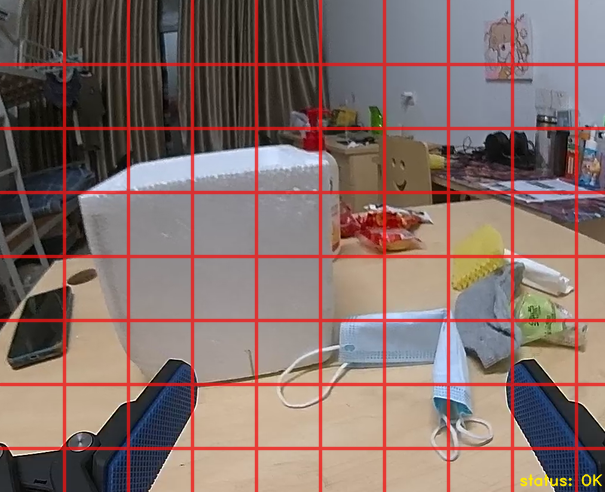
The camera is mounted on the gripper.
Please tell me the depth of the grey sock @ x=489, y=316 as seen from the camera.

The camera is 11.4 inches from the grey sock @ x=489, y=316.

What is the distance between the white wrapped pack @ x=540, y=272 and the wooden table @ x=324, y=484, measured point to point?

approx 13.1 inches

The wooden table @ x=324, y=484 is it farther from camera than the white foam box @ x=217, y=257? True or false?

false

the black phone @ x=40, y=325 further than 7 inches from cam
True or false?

true

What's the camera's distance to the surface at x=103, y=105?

Roughly 120.9 inches.

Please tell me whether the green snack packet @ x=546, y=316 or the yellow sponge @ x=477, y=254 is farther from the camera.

That's the yellow sponge.

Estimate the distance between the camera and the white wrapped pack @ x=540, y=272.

Looks like 14.1 inches.

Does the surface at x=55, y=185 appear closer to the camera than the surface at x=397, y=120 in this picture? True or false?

false

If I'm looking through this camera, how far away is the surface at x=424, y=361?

Estimated at 11.0 inches.

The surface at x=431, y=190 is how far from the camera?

Estimated at 42.7 inches.

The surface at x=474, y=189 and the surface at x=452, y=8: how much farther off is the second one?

It's 24.9 inches deeper.

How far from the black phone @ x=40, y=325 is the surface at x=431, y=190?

They're about 41.6 inches apart.

